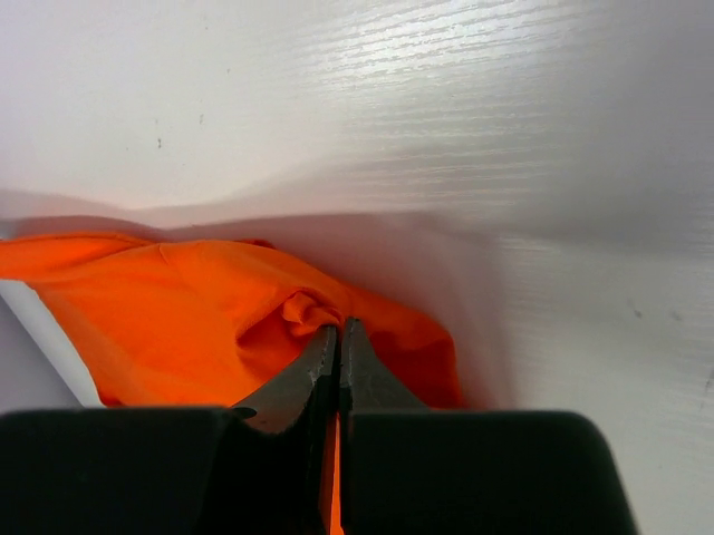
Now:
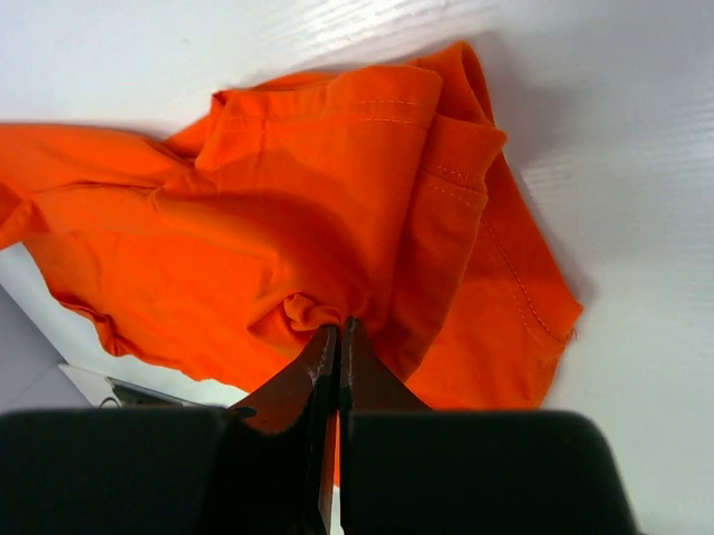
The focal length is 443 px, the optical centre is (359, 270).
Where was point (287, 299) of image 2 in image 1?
moved
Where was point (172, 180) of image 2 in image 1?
hidden
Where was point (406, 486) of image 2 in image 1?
on the gripper
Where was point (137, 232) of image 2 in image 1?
hidden
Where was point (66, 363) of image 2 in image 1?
hidden
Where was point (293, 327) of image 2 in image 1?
moved
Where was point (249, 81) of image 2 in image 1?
hidden
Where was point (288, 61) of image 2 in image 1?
hidden
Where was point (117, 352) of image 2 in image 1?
hidden
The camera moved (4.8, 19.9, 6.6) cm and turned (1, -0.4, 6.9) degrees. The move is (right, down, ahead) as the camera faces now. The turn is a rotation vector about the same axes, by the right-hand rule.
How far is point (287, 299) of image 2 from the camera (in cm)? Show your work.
Match in image 1: it moved, so can't triangulate
Estimated depth ≈ 17.2 cm
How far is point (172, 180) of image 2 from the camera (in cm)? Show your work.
Match in image 1: hidden, so can't triangulate
Estimated depth ≈ 27.4 cm
